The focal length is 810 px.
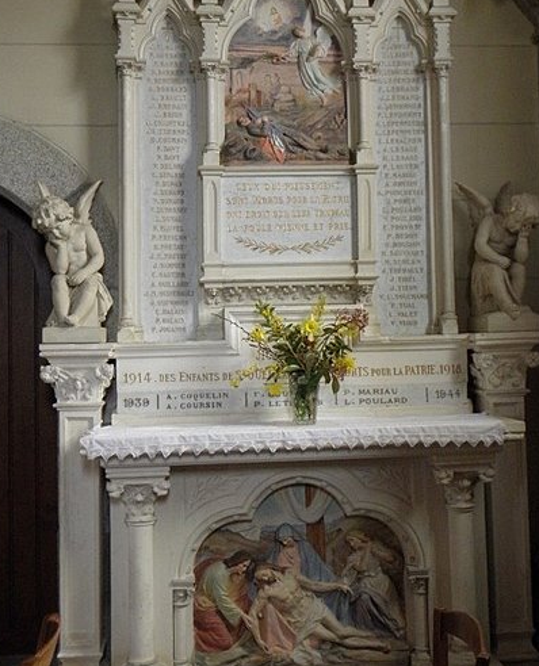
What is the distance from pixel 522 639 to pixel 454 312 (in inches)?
61.3

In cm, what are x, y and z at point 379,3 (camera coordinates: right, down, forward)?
(54, -161, 387)

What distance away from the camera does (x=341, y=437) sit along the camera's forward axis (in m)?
3.36

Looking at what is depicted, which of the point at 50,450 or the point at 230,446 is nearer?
the point at 230,446

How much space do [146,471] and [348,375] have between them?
1043mm

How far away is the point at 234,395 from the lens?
3.74 meters

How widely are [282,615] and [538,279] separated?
2.06 metres

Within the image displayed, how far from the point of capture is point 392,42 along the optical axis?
3.94m

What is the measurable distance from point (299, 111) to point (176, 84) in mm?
615

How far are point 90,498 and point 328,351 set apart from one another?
4.18 ft

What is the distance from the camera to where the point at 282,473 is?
3.68 meters

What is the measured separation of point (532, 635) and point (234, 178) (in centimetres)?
260

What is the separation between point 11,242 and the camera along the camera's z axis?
405 cm

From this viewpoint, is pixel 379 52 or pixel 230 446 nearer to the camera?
pixel 230 446

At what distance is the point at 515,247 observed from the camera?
3.82m

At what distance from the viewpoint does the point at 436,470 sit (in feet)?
11.6

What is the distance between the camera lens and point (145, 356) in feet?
12.1

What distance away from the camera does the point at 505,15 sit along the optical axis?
4110 millimetres

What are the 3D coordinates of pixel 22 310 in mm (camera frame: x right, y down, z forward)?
(-1245, -113, 4045)

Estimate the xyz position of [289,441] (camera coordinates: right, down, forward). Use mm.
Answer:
(80, 447, 3336)
